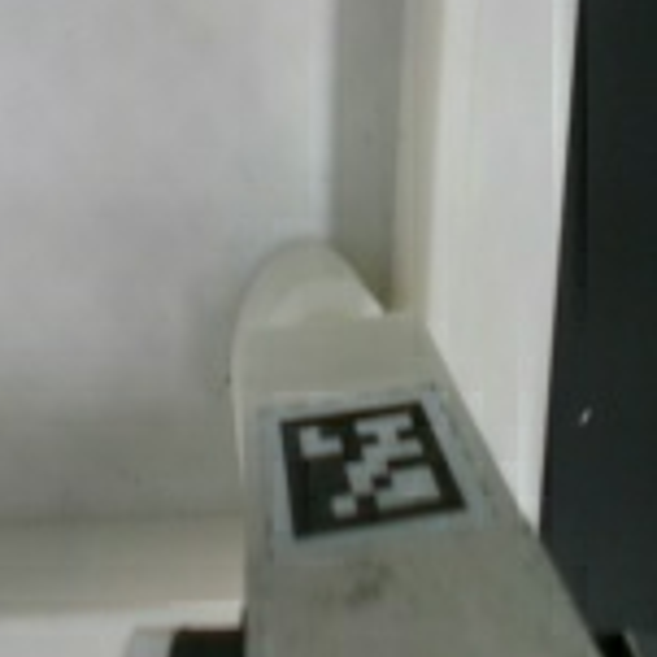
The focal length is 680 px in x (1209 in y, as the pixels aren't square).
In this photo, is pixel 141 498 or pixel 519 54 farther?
pixel 141 498

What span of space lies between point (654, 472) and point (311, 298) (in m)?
0.10

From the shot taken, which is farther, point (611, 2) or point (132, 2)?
point (611, 2)

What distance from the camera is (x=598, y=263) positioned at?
0.17m

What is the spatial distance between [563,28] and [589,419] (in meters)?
0.07

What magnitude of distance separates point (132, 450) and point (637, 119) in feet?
0.42

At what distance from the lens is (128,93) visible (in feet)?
0.46

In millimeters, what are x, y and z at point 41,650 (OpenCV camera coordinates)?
(-50, 32, 123)

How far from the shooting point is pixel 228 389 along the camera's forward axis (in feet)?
0.50

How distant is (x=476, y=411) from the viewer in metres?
0.14

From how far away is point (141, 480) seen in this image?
150 mm

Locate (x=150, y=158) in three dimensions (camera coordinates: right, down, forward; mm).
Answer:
(-37, -20, 142)

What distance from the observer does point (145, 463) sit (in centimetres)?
15.0

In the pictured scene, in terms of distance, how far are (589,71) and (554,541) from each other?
67mm

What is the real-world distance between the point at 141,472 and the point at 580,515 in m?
0.11

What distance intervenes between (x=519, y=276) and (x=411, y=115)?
30 millimetres

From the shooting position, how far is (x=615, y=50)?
0.17 m

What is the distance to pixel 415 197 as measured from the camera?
13.9cm

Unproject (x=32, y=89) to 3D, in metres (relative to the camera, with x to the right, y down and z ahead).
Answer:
(-0.058, -0.026, 0.136)

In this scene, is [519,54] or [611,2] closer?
[519,54]

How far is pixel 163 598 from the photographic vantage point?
5.15 inches
